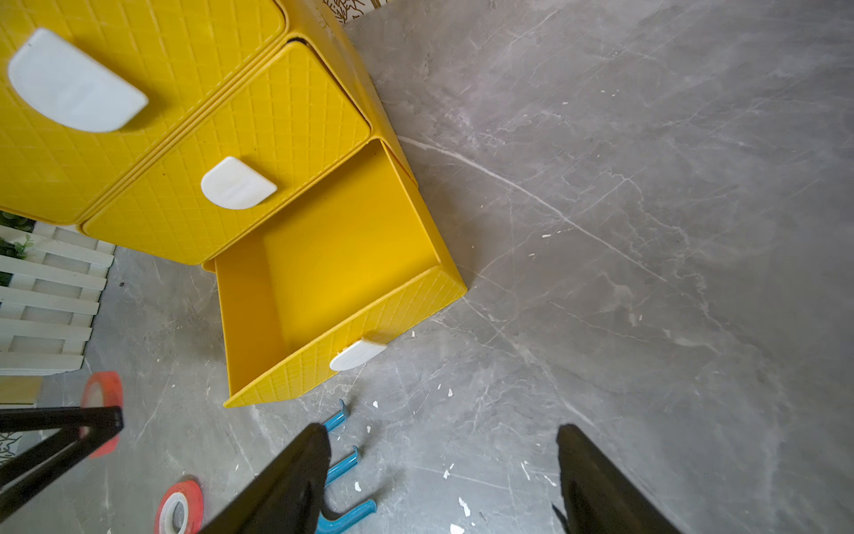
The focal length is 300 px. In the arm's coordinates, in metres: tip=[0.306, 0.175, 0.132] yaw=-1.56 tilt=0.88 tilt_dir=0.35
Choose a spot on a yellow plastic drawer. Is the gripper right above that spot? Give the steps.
Yellow plastic drawer: pixel (289, 125)
Where the gripper would land: (507, 413)
Offset right in the image: about -0.104 m
Offset up in the image: about 0.160 m
Image right, in the arm's axes = (cos(yaw), sin(yaw)) = (cos(-1.56), sin(-1.56)) = (0.011, -1.000)
Image up, in the arm's axes = (-sin(yaw), cos(yaw)) = (1.000, 0.011)
Move = offset right * image right + offset up * image up = -0.104 * (0.011, -1.000) + 0.160 * (1.000, 0.011) = (0.159, 0.106) m
Goal = tip + move = (0.306, 0.175) + (0.159, 0.106) = (0.465, 0.281) m
Distance to move = sqrt(0.159^2 + 0.106^2) = 0.191 m
Lined up (within 0.02 m)? 0.191 >= 0.02, so no
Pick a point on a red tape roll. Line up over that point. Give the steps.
Red tape roll: pixel (185, 494)
Where the gripper would land: (507, 413)
Offset right in the image: about -0.302 m
Offset up in the image: about -0.073 m
Image right, in the arm's axes = (cos(yaw), sin(yaw)) = (cos(-1.56), sin(-1.56)) = (0.011, -1.000)
Image up, in the arm's axes = (-sin(yaw), cos(yaw)) = (1.000, 0.011)
Move = offset right * image right + offset up * image up = -0.302 * (0.011, -1.000) + (-0.073) * (1.000, 0.011) = (-0.076, 0.301) m
Goal = tip + move = (0.306, 0.175) + (-0.076, 0.301) = (0.230, 0.476) m
Distance to move = sqrt((-0.076)^2 + 0.301^2) = 0.310 m
Lined up to begin with (within 0.02 m)? 0.310 >= 0.02, so no
